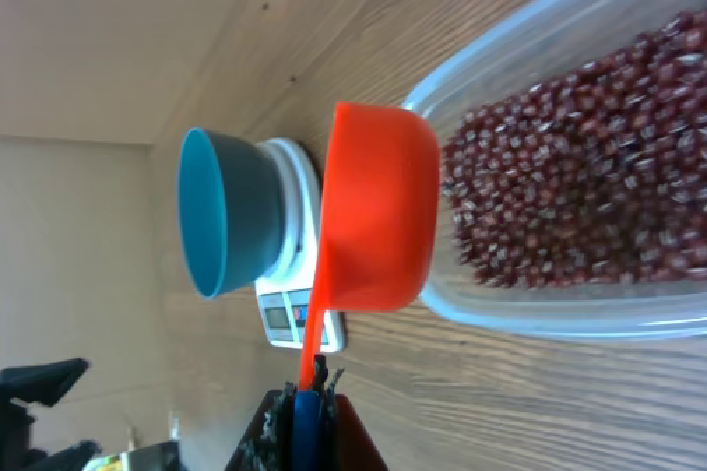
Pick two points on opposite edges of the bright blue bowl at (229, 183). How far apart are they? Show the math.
True size ≈ 13.9 cm
Opposite edges: (230, 136), (230, 290)
Apparent size = 290 - 136 = 154 px
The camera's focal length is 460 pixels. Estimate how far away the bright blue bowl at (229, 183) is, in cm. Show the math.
Distance from the camera = focal length · true size / apparent size = 460 · 13.9 / 154 = 41.5 cm
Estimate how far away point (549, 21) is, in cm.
16.1
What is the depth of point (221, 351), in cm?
76.4
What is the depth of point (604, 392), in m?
0.222
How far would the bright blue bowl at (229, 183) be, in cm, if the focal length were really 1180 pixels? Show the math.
Distance from the camera = focal length · true size / apparent size = 1180 · 13.9 / 154 = 106.5 cm
